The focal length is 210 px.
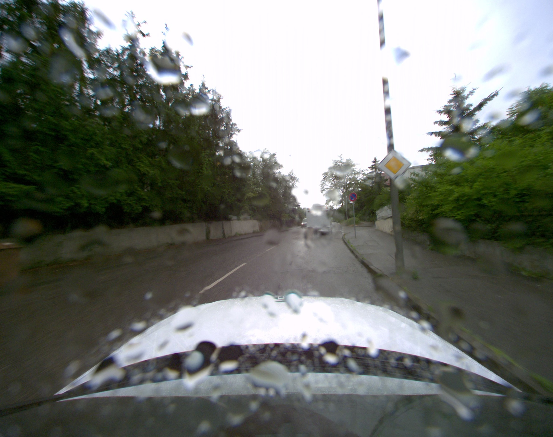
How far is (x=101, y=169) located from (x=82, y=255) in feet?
10.8

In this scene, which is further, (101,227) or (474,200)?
(101,227)

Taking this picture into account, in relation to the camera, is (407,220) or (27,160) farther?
(407,220)

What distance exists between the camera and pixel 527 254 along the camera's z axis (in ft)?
14.7

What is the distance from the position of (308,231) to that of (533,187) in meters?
14.9

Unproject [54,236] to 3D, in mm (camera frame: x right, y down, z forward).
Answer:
(-7552, 653, 6921)

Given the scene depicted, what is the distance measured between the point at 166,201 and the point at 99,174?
276cm

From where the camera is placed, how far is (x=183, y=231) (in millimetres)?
13334

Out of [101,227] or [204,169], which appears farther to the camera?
[204,169]

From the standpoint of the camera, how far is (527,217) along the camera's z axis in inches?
176

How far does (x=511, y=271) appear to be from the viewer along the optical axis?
467cm

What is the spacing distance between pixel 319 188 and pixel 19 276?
165 ft

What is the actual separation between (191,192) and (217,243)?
140 inches

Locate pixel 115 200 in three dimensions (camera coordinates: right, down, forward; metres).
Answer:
(-5.94, -0.61, 7.43)

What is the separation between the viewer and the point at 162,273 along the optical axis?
20.3 feet

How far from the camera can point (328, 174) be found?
51.2m

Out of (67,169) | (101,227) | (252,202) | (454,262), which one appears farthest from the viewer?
(252,202)

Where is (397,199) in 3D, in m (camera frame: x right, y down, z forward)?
(7.28, -1.07, 12.87)

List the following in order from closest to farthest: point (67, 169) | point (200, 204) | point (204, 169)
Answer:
point (67, 169)
point (204, 169)
point (200, 204)

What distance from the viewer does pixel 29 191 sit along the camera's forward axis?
523 centimetres

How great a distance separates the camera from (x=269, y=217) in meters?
30.1

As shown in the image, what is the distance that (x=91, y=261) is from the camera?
7634 millimetres

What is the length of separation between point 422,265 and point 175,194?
10.5 metres
